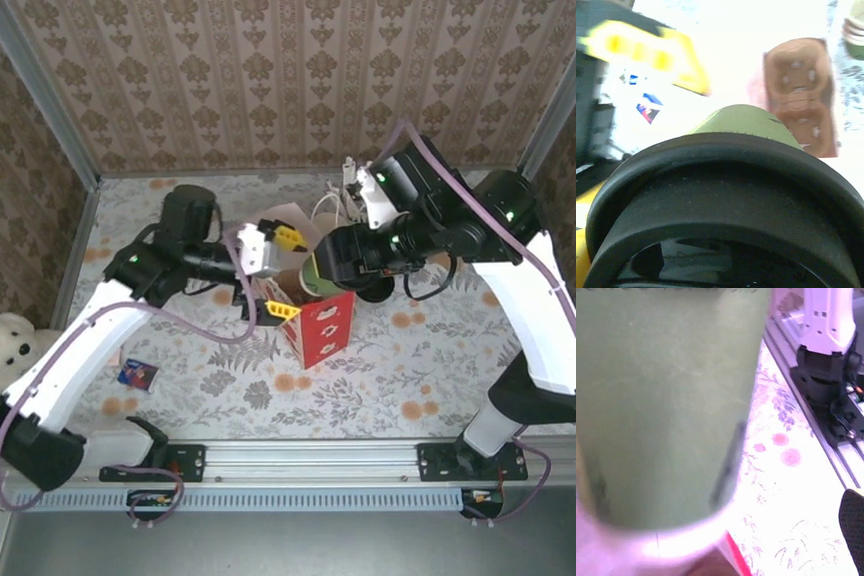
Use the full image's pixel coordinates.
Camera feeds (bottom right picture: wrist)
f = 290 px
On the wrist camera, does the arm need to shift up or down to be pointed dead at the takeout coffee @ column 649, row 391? up
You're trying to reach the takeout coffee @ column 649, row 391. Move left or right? left
